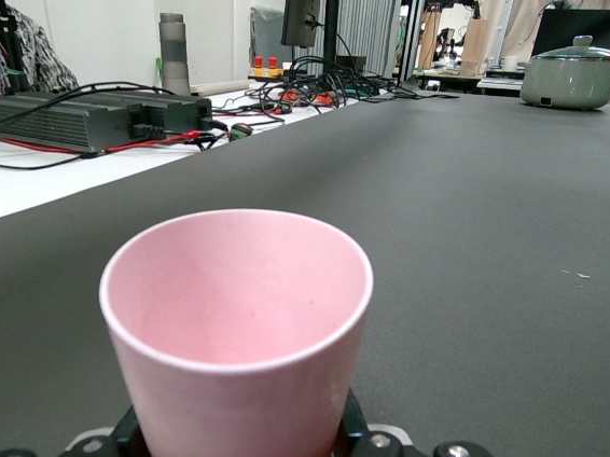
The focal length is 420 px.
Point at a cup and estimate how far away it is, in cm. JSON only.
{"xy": [233, 307], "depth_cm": 15.1}
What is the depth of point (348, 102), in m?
1.240
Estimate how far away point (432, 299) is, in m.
0.255
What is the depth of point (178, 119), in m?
0.650
